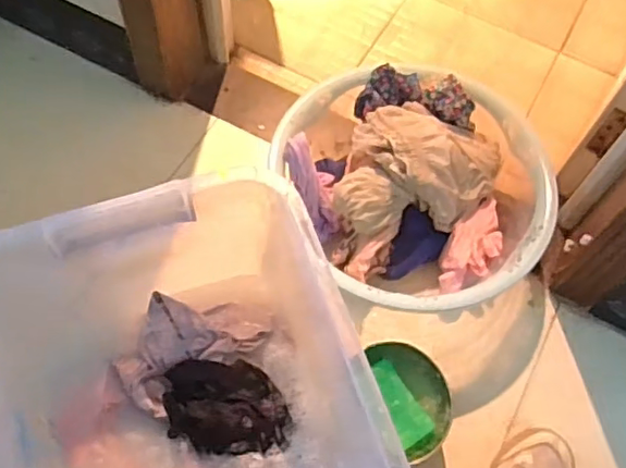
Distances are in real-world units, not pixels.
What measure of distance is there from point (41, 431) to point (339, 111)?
2.156 feet

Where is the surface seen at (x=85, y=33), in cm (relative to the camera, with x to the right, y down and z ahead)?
(-35.8, -31.6, 100.2)

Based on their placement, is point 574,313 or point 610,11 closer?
point 574,313

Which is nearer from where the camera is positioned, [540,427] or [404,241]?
[540,427]

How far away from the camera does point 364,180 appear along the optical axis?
2.724 feet

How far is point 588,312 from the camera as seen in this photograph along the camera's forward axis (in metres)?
0.898

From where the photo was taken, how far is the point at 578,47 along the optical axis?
1132 mm

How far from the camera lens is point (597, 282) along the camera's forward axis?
82.9 cm

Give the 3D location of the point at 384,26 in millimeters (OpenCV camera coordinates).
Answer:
(131, -379, 1161)

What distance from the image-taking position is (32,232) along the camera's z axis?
594mm

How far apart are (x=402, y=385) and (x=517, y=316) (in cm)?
22.0

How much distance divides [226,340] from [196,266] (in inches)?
6.43

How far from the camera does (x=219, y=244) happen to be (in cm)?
87.1

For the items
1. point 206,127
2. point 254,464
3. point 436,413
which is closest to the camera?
point 254,464

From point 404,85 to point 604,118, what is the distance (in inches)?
10.68

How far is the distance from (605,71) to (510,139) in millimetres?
312

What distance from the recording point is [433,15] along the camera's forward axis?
117.0 cm

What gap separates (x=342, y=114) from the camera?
41.46 inches

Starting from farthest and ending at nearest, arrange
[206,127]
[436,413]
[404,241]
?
[206,127] → [404,241] → [436,413]

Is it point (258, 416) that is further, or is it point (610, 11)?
point (610, 11)

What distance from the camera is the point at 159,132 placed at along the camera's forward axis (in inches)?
40.42

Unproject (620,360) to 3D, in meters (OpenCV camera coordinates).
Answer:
(0.425, 0.176, 0.876)

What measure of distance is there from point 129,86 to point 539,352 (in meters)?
0.766
